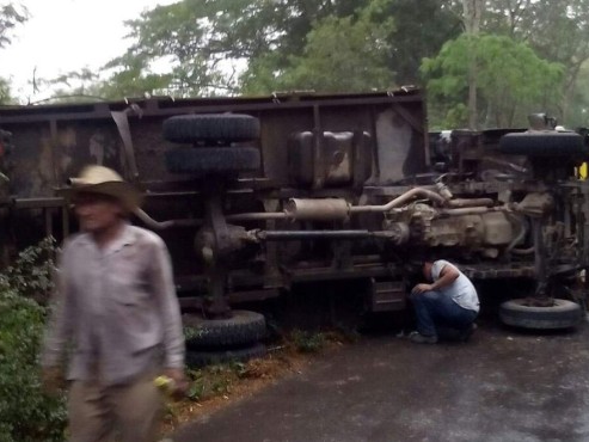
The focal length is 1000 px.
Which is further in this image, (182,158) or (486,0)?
(486,0)

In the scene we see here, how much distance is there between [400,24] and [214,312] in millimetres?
20293

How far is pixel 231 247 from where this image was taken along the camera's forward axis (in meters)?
8.78

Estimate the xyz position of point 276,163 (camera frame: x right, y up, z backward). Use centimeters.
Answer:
(-18, 58, -994)

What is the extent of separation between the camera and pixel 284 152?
9.98 metres

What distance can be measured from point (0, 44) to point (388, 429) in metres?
7.63

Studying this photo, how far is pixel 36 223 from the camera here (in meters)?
9.03

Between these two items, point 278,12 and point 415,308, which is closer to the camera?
point 415,308

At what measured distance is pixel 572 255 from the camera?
10.7m

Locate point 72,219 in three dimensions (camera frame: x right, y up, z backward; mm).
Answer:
(-1999, 16, -8952)

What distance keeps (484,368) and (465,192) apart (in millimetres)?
2326

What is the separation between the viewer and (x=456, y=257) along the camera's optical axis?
10.4 meters

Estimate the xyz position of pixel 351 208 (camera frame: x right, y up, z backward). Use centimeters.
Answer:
(55, 12, -966)

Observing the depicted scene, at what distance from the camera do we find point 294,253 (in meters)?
9.98

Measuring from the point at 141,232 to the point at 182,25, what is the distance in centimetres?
2590

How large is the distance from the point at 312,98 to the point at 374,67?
14679 millimetres

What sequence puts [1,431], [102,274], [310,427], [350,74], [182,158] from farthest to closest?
[350,74], [182,158], [310,427], [1,431], [102,274]

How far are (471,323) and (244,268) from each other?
2295 millimetres

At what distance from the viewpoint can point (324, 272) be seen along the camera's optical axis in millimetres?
9731

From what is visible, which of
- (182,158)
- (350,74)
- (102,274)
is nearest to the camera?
(102,274)

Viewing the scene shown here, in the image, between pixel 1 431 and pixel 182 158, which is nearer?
pixel 1 431

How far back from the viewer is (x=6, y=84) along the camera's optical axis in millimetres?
17049

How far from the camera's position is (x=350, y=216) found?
9930 mm
